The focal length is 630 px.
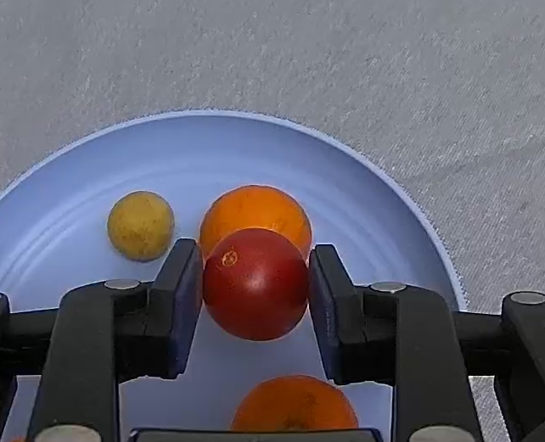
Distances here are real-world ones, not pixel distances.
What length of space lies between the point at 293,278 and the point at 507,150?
0.481 feet

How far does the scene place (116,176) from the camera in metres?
0.260

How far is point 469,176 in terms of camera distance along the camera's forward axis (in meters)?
0.245

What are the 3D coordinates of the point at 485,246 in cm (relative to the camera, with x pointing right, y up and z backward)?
(8.0, -1.1, -23.1)

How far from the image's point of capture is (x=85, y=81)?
11.93 inches

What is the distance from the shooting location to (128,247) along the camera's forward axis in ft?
0.792

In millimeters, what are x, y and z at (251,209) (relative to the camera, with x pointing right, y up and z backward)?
(-6, 4, -192)

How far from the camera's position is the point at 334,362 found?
10.1 cm

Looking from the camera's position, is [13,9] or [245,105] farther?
[13,9]

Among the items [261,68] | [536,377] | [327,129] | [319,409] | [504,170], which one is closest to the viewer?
[536,377]

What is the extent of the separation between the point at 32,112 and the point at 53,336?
243 millimetres

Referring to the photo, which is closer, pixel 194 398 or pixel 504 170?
pixel 194 398

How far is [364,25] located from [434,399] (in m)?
0.246

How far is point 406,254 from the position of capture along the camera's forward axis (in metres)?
0.220

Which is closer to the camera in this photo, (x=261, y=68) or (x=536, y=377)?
(x=536, y=377)

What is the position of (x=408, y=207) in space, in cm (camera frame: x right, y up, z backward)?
(4.7, 0.4, -21.6)

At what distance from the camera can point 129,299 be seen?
0.334 feet

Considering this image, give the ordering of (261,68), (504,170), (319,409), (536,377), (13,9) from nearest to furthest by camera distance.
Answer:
(536,377) < (319,409) < (504,170) < (261,68) < (13,9)

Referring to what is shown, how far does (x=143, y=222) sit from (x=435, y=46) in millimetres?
152

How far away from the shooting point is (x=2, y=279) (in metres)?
0.246

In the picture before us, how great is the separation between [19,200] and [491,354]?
21.0 cm

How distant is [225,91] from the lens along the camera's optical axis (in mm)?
285

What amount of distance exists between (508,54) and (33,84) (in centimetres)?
23.5
